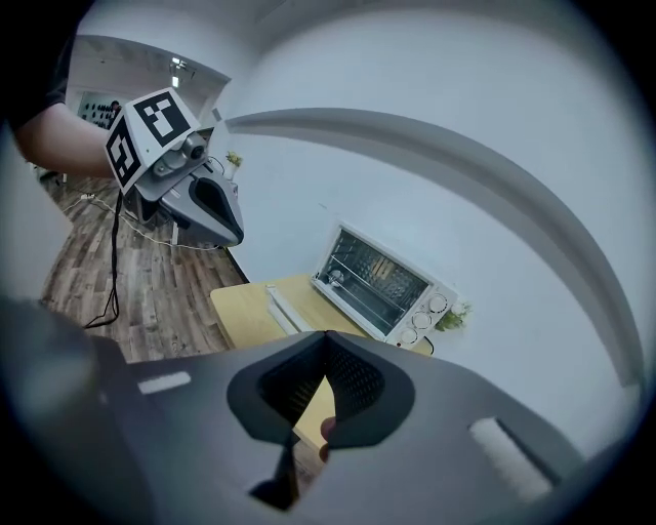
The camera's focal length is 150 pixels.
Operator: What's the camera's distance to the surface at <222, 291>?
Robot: Approx. 14 inches
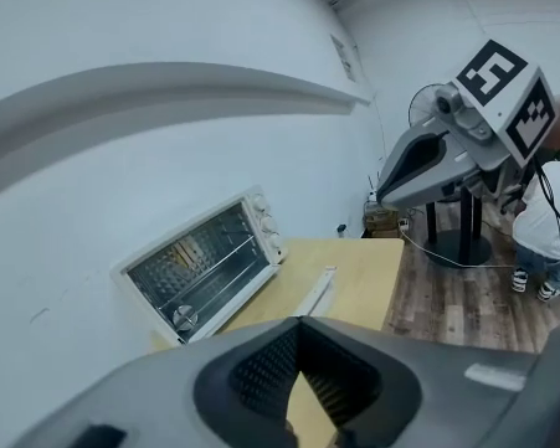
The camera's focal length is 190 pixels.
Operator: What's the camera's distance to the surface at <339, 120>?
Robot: Approx. 64 inches
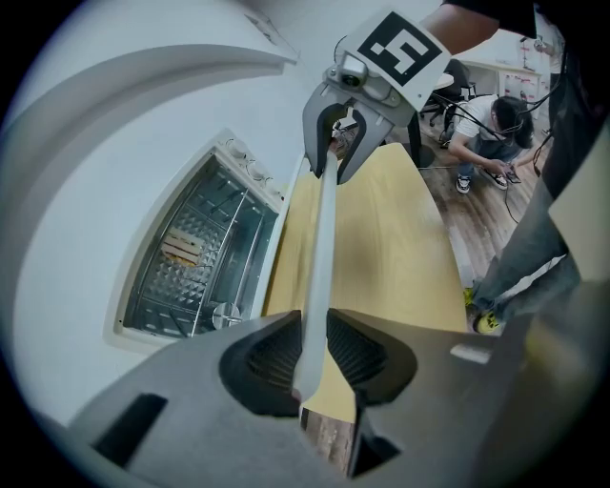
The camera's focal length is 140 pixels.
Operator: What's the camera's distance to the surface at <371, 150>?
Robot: Approx. 6 inches
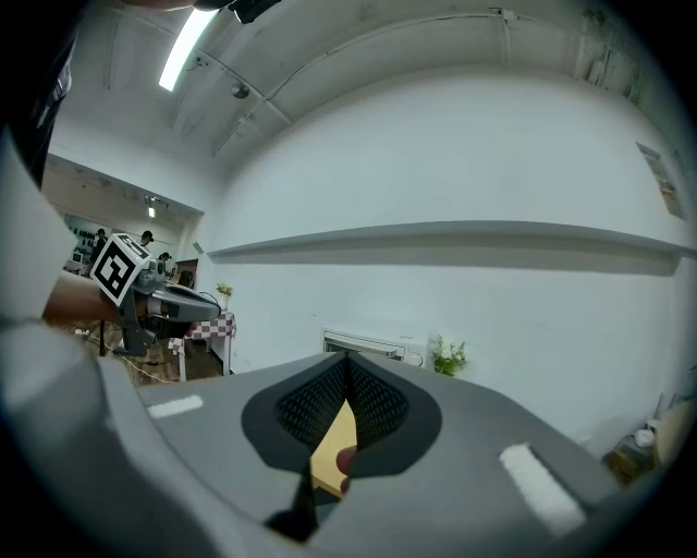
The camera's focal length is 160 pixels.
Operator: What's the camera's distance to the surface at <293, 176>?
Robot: Approx. 47 inches
